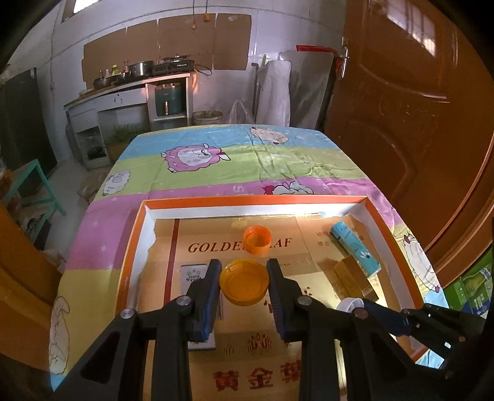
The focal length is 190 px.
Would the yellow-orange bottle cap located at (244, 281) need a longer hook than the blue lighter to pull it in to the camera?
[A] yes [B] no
[B] no
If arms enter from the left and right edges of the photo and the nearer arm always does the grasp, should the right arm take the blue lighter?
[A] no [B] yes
[B] yes
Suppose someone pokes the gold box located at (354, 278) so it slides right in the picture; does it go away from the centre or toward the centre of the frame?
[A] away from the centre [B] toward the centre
[A] away from the centre
